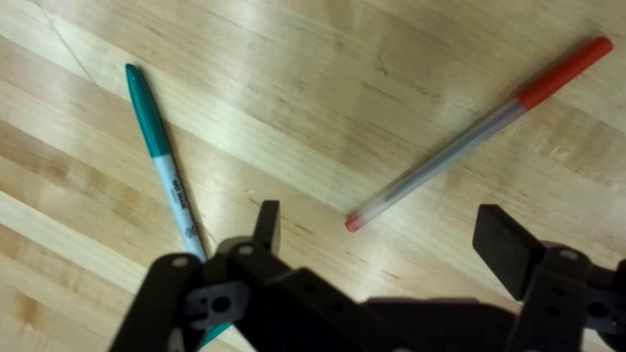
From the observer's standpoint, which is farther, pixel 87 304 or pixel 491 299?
pixel 87 304

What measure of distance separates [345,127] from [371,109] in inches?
0.67

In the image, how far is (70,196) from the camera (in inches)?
9.59

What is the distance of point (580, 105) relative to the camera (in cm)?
17.4

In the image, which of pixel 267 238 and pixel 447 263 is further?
pixel 447 263

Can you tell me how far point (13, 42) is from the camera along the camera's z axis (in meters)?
0.215

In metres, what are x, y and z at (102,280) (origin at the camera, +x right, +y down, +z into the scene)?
(-0.154, 0.076, 0.262)

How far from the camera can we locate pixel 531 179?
0.189m

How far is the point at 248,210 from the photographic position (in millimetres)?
224

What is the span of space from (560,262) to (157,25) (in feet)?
0.703

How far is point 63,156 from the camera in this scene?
0.769 feet

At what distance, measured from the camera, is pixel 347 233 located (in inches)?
8.56

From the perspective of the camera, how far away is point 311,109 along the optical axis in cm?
19.8

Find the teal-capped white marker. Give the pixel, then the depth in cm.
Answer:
[172,181], 21.8 cm

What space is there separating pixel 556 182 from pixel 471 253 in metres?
0.058

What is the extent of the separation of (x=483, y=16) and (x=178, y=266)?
6.71 inches

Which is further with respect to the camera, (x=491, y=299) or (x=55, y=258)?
(x=55, y=258)

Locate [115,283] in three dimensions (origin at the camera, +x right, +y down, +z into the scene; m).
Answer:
(-0.144, 0.077, 0.261)
